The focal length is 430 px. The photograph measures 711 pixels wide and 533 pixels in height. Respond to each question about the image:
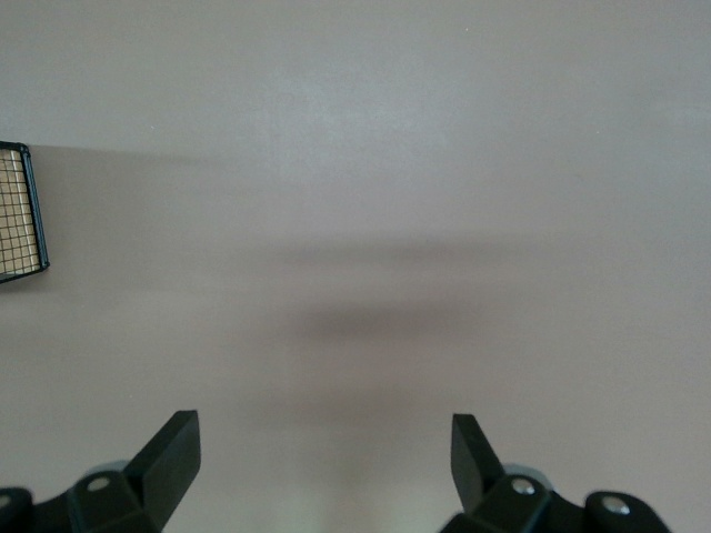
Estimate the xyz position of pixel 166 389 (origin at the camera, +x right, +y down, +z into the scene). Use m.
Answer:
(-0.265, 0.167, 0.589)

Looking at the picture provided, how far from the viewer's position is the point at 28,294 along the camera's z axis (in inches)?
22.12

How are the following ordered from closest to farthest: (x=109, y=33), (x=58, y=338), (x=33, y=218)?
(x=109, y=33) < (x=33, y=218) < (x=58, y=338)

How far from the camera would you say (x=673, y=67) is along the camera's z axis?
50.1 cm

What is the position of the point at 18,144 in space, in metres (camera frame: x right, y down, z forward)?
(-0.406, -0.147, 0.508)

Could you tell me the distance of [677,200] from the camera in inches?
20.98

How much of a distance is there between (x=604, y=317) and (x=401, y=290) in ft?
0.895

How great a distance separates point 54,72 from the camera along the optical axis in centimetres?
50.5

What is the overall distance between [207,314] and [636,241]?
22.15 inches

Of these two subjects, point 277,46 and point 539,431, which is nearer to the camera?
point 277,46

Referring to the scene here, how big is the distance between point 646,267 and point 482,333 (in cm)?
22.6

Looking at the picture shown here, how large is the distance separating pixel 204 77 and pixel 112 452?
0.529m

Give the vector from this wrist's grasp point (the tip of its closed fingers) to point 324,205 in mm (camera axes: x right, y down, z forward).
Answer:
(-31, -137, 373)

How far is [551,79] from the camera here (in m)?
0.505

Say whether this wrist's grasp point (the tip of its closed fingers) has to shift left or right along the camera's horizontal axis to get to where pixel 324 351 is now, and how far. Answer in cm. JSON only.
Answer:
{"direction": "left", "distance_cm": 3.4}

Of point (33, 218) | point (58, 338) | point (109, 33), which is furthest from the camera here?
point (58, 338)

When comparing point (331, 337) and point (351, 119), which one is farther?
point (331, 337)

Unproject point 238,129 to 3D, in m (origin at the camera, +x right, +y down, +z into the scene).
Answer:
(-0.145, -0.168, 0.518)

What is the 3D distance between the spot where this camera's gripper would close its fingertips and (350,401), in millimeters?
445

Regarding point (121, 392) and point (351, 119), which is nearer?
point (351, 119)

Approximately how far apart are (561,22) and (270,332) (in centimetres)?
51.6

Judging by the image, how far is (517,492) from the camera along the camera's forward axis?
0.102 m

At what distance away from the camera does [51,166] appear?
0.528 meters

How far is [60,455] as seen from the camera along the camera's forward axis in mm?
610

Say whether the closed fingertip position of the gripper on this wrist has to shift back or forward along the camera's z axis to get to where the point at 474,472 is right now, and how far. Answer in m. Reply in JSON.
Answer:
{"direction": "back", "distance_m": 0.045}

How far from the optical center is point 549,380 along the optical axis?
1.915ft

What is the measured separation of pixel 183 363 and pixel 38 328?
199 mm
